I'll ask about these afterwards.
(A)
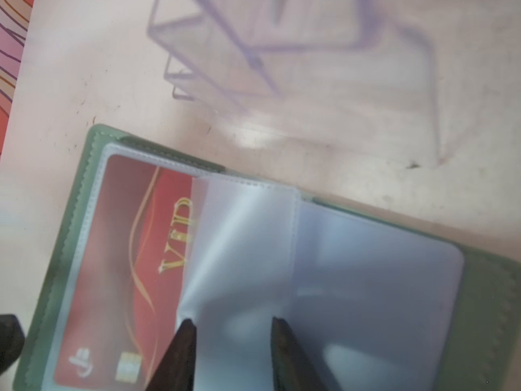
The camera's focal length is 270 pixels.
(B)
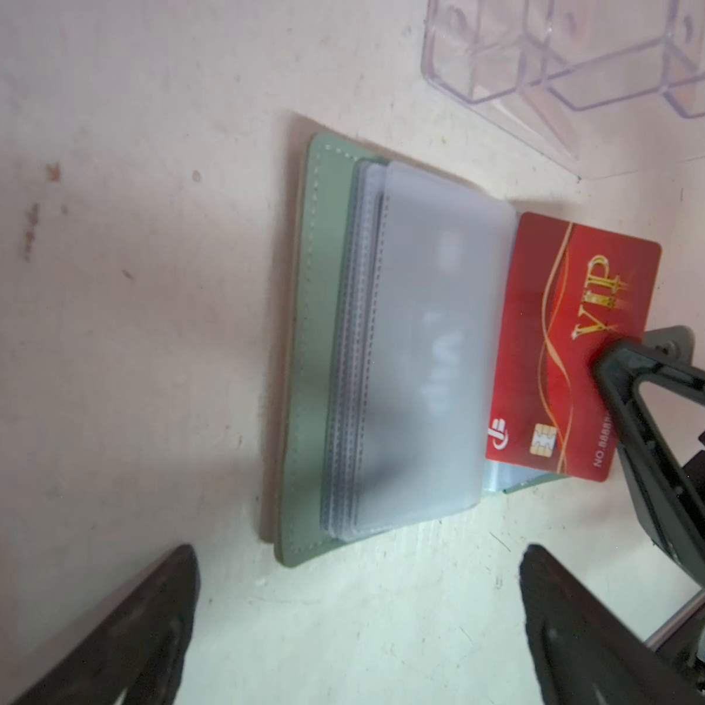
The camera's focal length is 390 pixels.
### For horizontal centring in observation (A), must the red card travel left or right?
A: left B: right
B: right

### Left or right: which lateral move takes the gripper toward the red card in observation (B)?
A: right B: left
A: right

